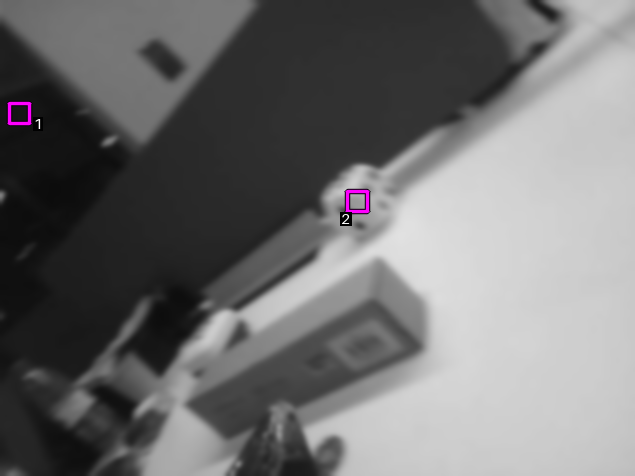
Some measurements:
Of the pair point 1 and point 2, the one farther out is point 1.
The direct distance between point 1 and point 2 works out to 180 inches.
